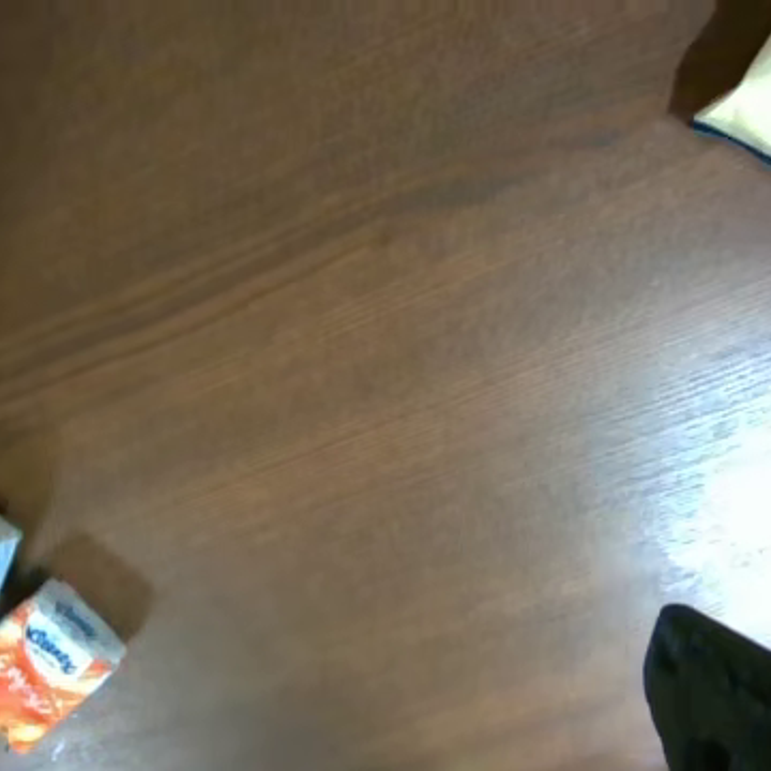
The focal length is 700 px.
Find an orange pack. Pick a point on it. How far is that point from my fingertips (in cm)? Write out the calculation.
Where the fingertips would meet: pixel (309, 638), depth ~ 9.5 cm
Orange pack: pixel (52, 649), depth ~ 33.4 cm
Ahead = object depth - fingertip depth = 33.4 - 9.5 = 23.9 cm
Right of the fingertips ~ -12.4 cm
Down from the fingertips ~ 9.4 cm
Total distance = sqrt(ahead**2 + right**2 + down**2) = sqrt(23.9**2 + (-12.4)**2 + 9.4**2) = 28.5 cm
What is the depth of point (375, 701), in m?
0.350
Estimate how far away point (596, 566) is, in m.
0.321
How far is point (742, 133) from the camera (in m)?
0.254
